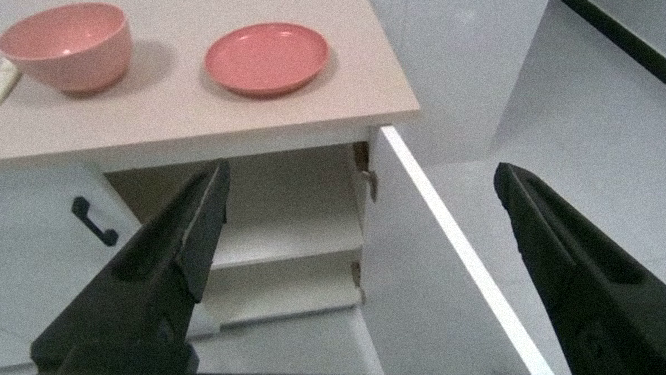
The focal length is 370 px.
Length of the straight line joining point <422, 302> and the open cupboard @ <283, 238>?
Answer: I get 36.5 cm.
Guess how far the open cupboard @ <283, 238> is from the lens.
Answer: Around 77.9 cm.
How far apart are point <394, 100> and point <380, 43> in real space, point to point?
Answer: I get 15.1 cm.
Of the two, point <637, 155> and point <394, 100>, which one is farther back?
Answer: That would be point <637, 155>.
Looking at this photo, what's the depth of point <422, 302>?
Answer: Roughly 49.8 cm from the viewpoint.
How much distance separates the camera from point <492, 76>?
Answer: 119.2 cm.
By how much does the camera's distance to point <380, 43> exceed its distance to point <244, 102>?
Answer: 10.0 cm behind.
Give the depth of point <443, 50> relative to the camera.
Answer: 108.5 cm, roughly.
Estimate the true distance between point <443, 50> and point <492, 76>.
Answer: It's about 22.8 cm.
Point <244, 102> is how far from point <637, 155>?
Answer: It comes to 164.7 cm.
